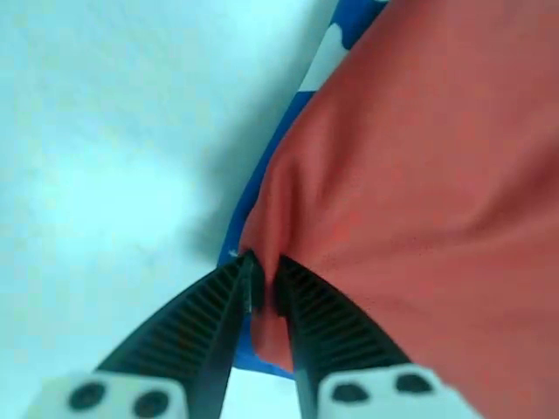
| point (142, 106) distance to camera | 5.5 inches. |
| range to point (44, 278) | 6.2 inches. |
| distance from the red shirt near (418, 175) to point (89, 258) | 5.1 inches. |
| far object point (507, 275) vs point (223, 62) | Point (507, 275). |
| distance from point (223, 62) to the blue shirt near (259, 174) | 1.6 inches. |
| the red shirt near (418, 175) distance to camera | 5.7 inches. |
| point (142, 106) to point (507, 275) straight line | 6.2 inches. |
